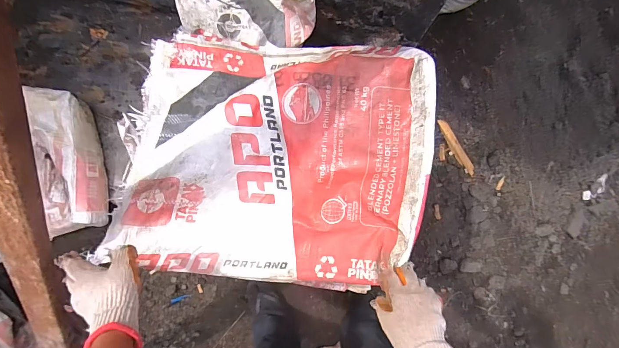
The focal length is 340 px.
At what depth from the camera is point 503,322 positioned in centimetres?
123.8

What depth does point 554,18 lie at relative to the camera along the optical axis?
54.16 inches

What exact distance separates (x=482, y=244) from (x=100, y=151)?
1.362 meters

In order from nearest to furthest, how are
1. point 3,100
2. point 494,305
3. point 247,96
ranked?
point 3,100
point 247,96
point 494,305

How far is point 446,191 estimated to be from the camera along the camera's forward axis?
126.0cm

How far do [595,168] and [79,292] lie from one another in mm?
1724

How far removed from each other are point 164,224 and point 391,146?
1.416 feet

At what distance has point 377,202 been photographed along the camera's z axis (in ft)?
1.953

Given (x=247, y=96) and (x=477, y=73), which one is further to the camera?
(x=477, y=73)

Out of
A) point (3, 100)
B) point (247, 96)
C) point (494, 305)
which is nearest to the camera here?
point (3, 100)

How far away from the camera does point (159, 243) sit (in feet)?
1.924

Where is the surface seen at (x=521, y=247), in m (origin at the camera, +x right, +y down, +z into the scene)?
(0.821, 0.287, 1.268)

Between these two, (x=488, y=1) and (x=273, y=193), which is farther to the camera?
(x=488, y=1)

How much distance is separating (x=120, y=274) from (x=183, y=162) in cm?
22.6

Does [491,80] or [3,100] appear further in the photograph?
[491,80]

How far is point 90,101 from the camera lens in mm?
1089

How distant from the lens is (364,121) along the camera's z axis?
0.632m

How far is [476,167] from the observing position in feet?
4.157

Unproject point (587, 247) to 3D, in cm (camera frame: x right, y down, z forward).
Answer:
(111.2, 29.4, 130.0)

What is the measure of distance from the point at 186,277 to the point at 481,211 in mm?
1096

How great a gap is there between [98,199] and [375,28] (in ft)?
3.252

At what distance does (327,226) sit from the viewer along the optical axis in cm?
61.8

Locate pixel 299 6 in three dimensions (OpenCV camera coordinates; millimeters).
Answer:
(-22, -411, 843)
